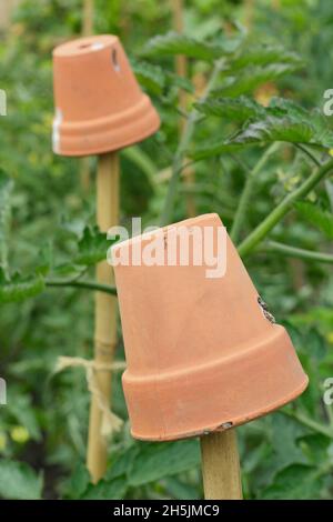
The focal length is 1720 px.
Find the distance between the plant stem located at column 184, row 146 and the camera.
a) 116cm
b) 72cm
a

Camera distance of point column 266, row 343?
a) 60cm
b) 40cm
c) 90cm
c

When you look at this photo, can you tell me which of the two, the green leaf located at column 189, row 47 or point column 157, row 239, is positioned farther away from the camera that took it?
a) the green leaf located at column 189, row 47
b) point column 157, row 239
a

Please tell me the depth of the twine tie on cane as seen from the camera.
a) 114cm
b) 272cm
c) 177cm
a

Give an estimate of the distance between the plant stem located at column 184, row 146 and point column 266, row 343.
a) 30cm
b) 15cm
a

